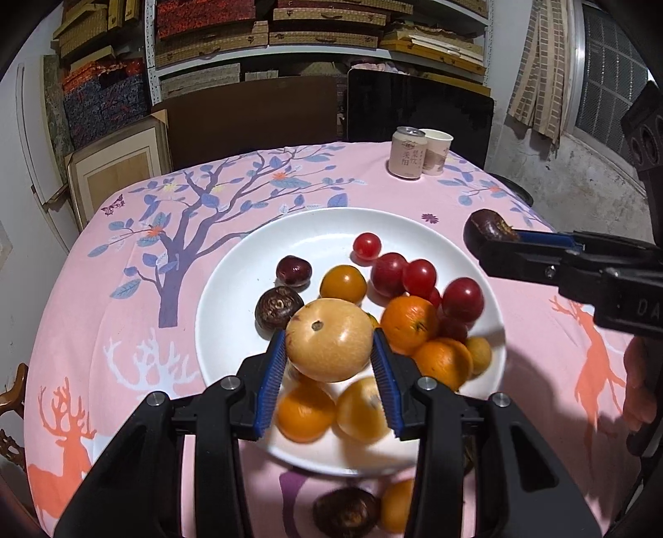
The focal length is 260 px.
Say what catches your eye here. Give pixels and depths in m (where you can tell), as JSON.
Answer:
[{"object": "drink can", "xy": [407, 152], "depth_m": 0.397}, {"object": "orange", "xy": [396, 511]}, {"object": "yellow round fruit", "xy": [330, 339], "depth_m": 0.102}, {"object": "white plate", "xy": [249, 265], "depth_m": 0.237}, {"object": "pink tablecloth", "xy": [124, 290], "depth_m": 0.230}, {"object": "dark fruit", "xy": [346, 511]}]

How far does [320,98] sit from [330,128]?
0.553ft

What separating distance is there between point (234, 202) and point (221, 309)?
21.9cm

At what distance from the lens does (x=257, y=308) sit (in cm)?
19.5

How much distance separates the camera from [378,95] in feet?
3.252

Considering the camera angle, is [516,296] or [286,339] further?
[516,296]

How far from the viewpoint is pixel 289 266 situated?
224mm

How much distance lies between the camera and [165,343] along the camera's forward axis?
194 millimetres

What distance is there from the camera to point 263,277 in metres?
0.241

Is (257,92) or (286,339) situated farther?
(257,92)

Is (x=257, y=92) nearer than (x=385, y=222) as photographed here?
No

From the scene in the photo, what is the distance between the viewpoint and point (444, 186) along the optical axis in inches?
16.70

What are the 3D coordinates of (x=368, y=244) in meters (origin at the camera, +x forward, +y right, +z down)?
(0.250, 0.040, -0.028)

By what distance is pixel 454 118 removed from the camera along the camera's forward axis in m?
1.141

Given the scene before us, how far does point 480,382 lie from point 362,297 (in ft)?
0.390

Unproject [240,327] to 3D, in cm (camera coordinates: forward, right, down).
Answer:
(20.2, -7.3, 4.6)

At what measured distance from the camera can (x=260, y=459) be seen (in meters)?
0.136

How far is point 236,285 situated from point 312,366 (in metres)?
0.145
